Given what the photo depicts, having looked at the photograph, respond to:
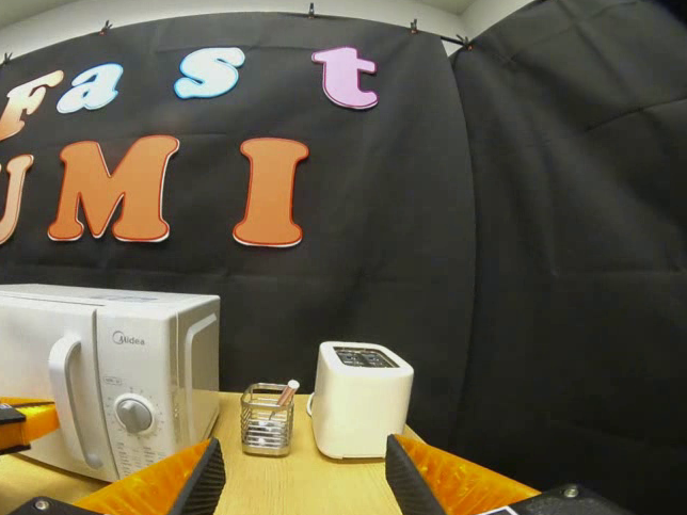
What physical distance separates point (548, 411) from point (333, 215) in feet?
2.307

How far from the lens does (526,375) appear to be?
2.107ft

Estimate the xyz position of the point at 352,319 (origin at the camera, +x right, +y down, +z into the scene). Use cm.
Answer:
(2.3, 16.6, 79.7)

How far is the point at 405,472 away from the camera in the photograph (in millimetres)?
105

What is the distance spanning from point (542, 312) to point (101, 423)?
2.632 ft

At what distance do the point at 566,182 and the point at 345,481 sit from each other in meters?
0.787

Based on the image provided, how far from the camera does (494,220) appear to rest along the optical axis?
2.722 ft

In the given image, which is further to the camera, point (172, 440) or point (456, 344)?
point (456, 344)

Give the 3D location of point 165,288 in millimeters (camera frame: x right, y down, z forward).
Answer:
(-398, 73, 690)

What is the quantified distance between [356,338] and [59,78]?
1310 millimetres

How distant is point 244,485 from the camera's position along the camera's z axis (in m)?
0.311

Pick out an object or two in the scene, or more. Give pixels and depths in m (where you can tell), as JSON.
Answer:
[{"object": "small wire holder", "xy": [267, 419]}, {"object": "toaster", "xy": [361, 399], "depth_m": 0.381}, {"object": "handle", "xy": [68, 401], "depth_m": 0.204}]

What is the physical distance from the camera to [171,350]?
26.9cm

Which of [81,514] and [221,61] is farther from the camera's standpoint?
[221,61]

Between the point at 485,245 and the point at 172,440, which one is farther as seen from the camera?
the point at 485,245

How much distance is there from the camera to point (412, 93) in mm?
903

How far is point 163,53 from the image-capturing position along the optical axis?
74.6 centimetres

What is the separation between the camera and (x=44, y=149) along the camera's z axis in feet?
2.066
